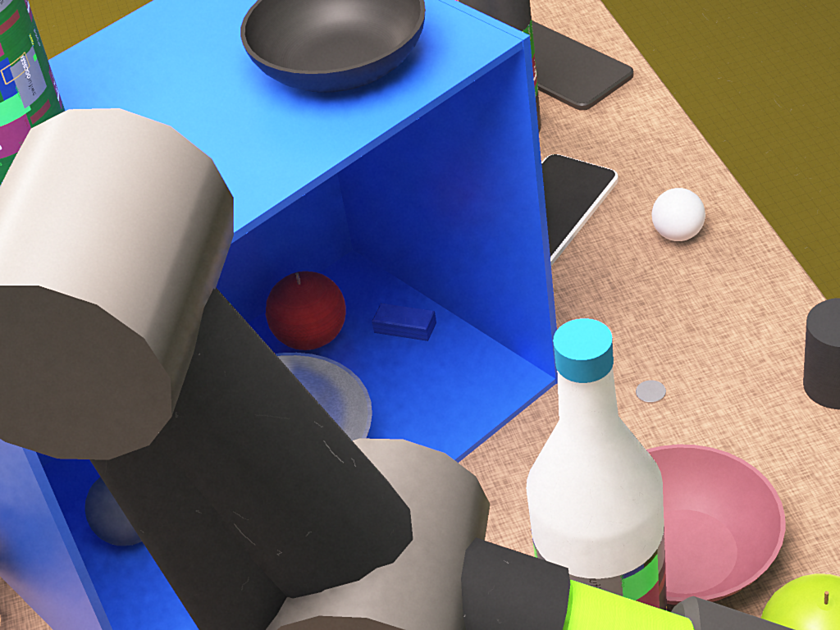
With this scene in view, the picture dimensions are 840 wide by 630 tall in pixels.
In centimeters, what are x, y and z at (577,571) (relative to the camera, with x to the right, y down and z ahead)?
(8.8, 14.3, 90.7)

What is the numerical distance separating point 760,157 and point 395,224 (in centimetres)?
136.5

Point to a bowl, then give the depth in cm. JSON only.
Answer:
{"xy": [330, 40], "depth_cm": 103.3}

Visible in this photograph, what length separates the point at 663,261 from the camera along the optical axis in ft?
4.30

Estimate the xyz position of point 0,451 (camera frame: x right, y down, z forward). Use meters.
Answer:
(-0.238, 0.077, 0.922)

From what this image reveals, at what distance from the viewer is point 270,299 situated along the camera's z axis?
1255mm

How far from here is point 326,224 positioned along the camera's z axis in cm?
132.2

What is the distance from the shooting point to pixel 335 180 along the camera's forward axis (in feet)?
4.28

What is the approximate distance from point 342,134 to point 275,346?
352 millimetres

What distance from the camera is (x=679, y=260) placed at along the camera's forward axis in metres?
1.31

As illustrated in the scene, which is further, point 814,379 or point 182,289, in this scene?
point 814,379

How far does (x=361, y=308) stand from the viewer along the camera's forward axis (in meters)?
1.31

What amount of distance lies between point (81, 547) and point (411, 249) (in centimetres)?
34.2

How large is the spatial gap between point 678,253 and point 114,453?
2.781 ft

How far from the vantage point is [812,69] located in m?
2.66

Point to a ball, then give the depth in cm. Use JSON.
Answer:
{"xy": [678, 214], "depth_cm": 129.5}

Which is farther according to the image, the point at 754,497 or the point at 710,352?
the point at 710,352

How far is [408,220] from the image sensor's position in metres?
1.26

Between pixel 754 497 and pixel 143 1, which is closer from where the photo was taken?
pixel 754 497
